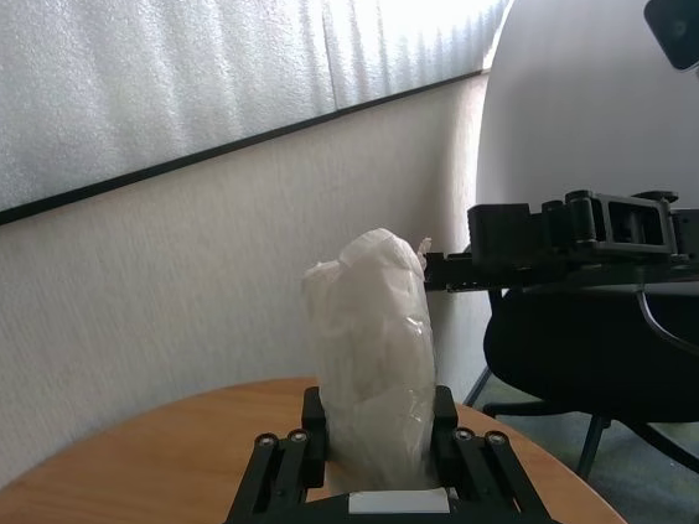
**Camera-to-black office chair seen at (602,348) range? If it isn't there, say "not visible".**
92.1cm

**Would the surface at (41,176) be farther from the viewpoint than the surface at (637,126)?**
No

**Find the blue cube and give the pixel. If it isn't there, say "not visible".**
not visible

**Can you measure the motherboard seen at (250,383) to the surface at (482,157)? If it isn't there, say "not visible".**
not visible

